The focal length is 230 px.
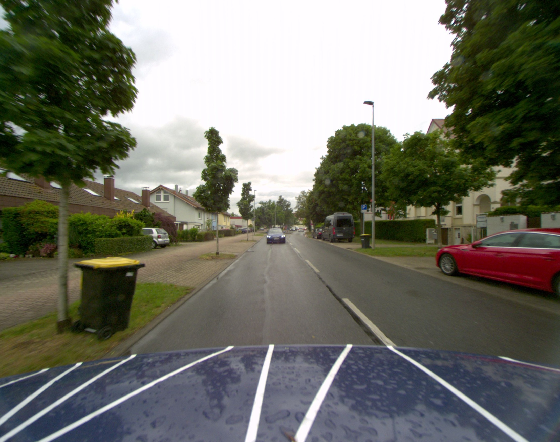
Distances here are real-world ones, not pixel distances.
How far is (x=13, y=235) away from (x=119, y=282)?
12.5 m

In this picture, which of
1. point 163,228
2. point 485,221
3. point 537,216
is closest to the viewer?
point 537,216

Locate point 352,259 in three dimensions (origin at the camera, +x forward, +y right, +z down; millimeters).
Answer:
(11470, 3529, 1913)

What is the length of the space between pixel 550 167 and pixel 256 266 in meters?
8.68

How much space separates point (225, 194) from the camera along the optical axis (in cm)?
1158

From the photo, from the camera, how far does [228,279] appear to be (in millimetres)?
7516

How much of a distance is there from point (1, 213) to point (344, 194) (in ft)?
88.3

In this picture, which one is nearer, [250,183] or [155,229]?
[155,229]

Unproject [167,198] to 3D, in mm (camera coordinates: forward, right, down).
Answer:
(38242, -19097, -3843)

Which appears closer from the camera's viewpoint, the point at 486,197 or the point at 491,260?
the point at 491,260

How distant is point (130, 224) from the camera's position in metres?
11.8

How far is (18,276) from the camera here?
22.6 ft

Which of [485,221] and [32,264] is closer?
[32,264]

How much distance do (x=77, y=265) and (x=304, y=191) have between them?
2495 inches

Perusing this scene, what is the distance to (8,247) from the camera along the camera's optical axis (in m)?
10.3

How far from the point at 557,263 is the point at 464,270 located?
80.0 inches

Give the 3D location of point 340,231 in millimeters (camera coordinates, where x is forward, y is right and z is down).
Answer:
(20424, 5195, 974)

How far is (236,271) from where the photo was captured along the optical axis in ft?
28.9

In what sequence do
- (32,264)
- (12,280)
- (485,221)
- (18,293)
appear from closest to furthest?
(18,293) < (12,280) < (32,264) < (485,221)

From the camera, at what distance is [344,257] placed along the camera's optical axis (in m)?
12.1

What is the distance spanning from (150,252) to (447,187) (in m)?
16.4

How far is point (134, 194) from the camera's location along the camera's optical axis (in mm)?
29308

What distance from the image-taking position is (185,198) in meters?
37.7
